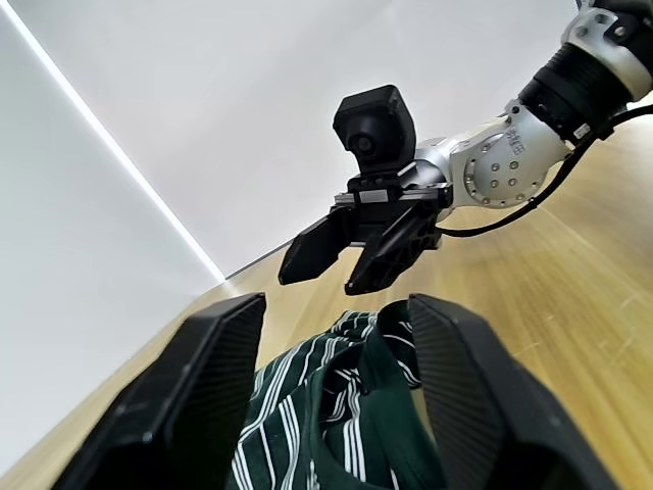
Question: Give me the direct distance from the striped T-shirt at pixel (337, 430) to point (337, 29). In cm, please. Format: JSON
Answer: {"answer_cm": 77.9}

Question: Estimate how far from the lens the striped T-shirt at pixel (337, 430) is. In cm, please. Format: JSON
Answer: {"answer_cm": 19.1}

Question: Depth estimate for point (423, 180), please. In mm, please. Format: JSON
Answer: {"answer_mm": 250}

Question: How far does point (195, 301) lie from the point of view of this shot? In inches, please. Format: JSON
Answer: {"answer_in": 32.9}

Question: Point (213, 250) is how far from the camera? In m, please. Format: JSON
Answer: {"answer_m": 0.965}

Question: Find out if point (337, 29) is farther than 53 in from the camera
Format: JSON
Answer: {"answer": false}

